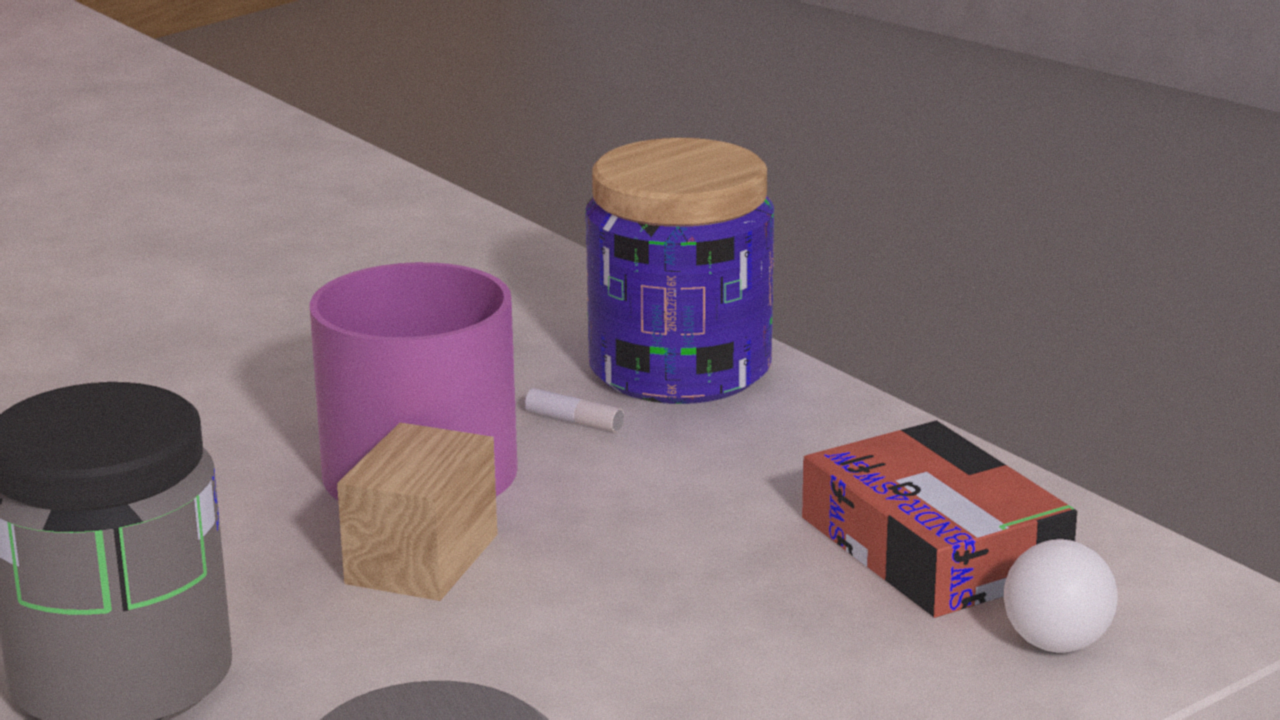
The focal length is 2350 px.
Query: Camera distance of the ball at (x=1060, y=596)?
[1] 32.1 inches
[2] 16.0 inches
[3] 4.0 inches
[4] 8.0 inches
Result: 1
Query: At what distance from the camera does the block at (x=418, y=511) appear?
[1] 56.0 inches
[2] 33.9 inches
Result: 2
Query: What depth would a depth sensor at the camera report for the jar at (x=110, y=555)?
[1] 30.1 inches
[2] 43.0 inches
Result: 1
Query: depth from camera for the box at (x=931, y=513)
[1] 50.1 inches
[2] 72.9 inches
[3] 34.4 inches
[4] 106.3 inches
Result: 3
